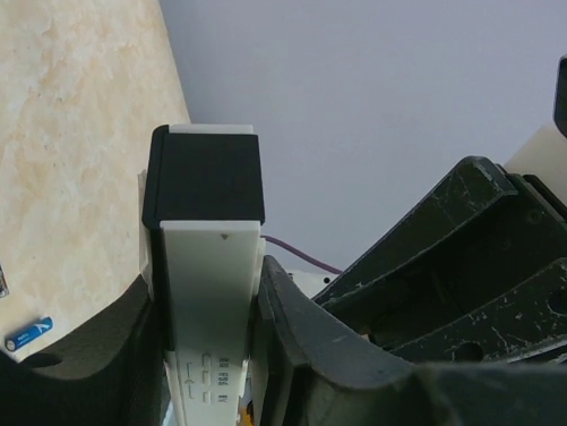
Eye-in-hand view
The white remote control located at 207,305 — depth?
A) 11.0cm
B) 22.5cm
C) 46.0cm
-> A
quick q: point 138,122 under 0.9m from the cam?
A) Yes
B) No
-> A
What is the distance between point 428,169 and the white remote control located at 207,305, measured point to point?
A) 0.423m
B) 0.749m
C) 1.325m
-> B
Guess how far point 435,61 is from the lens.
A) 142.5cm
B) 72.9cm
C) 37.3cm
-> B
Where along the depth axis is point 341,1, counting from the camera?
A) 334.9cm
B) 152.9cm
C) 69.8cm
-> C
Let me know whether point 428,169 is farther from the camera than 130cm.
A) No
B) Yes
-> A
